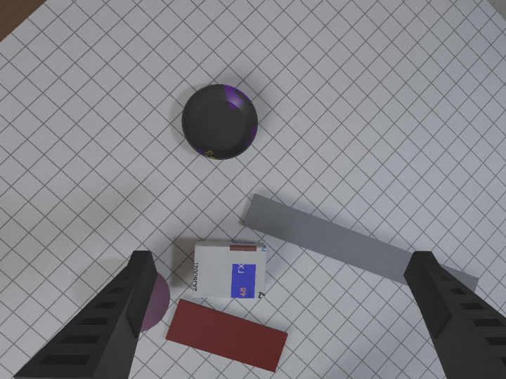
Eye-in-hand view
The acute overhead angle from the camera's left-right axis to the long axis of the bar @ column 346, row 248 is 21°.
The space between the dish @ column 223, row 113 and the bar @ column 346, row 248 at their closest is 3 centimeters.
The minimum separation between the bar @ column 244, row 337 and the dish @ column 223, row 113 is 11 centimeters.
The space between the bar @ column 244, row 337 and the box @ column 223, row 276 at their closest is 1 centimeter.
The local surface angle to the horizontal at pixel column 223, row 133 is 0°.
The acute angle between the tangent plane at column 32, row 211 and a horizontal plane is 0°.
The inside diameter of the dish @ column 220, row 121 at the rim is 6 centimeters.
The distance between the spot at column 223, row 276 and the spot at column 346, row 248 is 10 centimeters.
